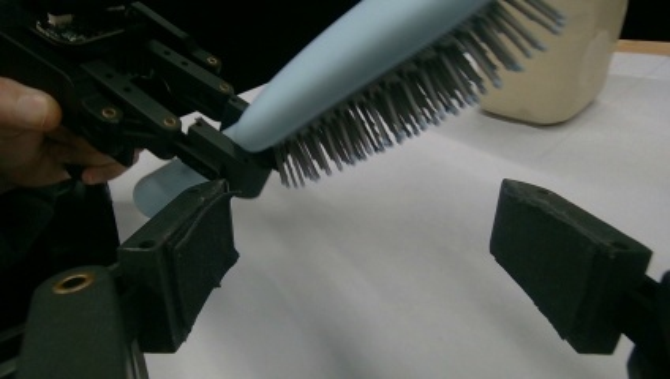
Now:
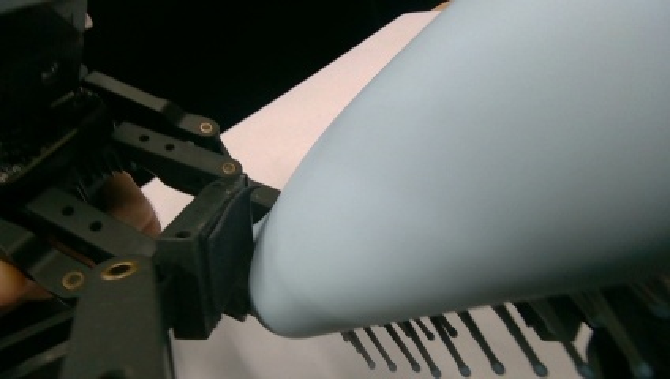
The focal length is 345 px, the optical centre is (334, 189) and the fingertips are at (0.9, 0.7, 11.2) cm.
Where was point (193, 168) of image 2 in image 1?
[199, 80]
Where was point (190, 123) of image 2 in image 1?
[201, 55]
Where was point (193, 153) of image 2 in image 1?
[200, 72]
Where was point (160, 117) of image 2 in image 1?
[181, 43]
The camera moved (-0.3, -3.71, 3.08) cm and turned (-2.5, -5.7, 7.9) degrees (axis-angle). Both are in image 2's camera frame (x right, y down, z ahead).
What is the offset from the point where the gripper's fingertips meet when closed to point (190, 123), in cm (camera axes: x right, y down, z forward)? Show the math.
In image 1: (201, 55)
Lens distortion: small
With the camera's turn undone = (201, 55) rotated by (2.5, 5.7, -7.9) degrees = (220, 60)
Parallax in y = 60 - 123 = -63 px
Pixels from centre = 60 - 189 = -129 px
Depth = (focal length * move down - pixels from centre * move ahead) / parallax = (345 * (-3.71) - (-129) * 3.08) / (-63) = (-1279.95 - (-397.32)) / (-63) = -882.63 / (-63) = 14.0 cm
Right of the camera = (x - centre x) * depth / focal length = (190 - 334) * 14.0 / 345 = -5.8 cm
Down from the camera = (y - centre y) * depth / focal length = (123 - 189) * 14.0 / 345 = -2.7 cm
From the fingertips = (right, down, depth) - fingertips = (-5.8, -2.7, 14.0) - (0.9, 0.7, 11.2) = (-6.7, -3.4, 2.8) cm
Would closing now pinch that exact spot? no
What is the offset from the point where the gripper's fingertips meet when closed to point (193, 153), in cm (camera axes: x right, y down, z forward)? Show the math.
In image 1: (200, 72)
Lens distortion: small
With the camera's turn undone = (200, 72) rotated by (2.5, 5.7, -7.9) degrees = (221, 76)
Parallax in y = 76 - 153 = -77 px
Pixels from centre = 76 - 189 = -113 px
Depth = (focal length * move down - pixels from centre * move ahead) / parallax = (345 * (-3.71) - (-113) * 3.08) / (-77) = (-1279.95 - (-348.04)) / (-77) = -931.91 / (-77) = 12.1 cm
Right of the camera = (x - centre x) * depth / focal length = (193 - 334) * 12.1 / 345 = -4.9 cm
Down from the camera = (y - centre y) * depth / focal length = (153 - 189) * 12.1 / 345 = -1.3 cm
From the fingertips = (right, down, depth) - fingertips = (-4.9, -1.3, 12.1) - (0.9, 0.7, 11.2) = (-5.8, -2.0, 0.9) cm
Would closing now pinch that exact spot? no
